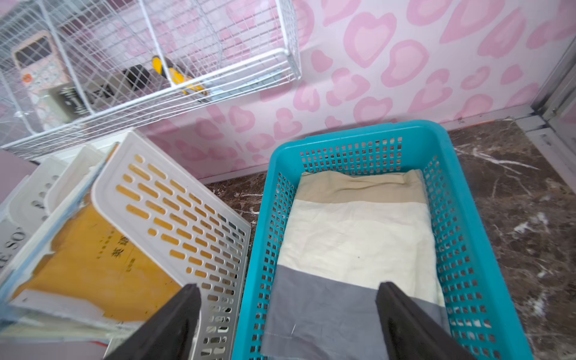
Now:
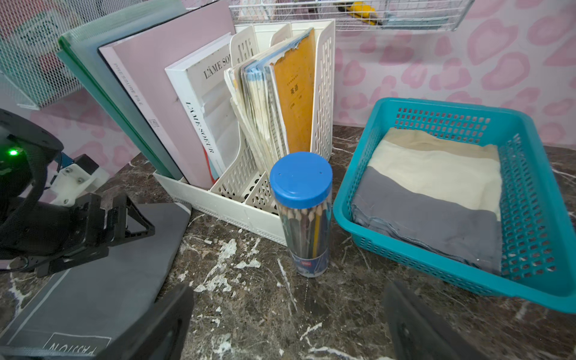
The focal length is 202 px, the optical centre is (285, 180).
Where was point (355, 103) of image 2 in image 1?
[262, 144]
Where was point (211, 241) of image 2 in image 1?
out of view
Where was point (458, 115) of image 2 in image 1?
[366, 142]
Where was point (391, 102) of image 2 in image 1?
[287, 149]
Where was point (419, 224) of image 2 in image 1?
[351, 342]
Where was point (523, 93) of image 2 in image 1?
[432, 78]
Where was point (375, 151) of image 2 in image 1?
[287, 226]
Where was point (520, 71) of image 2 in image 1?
[418, 57]
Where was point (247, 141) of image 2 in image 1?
hidden
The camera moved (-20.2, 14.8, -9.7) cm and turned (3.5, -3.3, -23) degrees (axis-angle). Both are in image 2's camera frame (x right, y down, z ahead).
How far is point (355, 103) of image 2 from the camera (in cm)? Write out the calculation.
Same point in image 1: (262, 144)
Lens distortion: small
Corrected for the turn = (262, 144) rotated by (-3.5, 3.3, 23) degrees = (287, 153)
Shift in x = 287 - 355 = -68 px
Pixels from centre = 287 - 285 = 2 px
Depth = (focal length · move right - pixels from centre · move ahead) / shift = (202 · (-20.2) - 2 · (-9.7)) / (-68) = (-4080.4 - (-19.4)) / (-68) = -4061 / (-68) = 59.7 cm
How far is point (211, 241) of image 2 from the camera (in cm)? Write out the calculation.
Same point in image 1: out of view, so can't triangulate
Estimated depth ≈ 41.4 cm
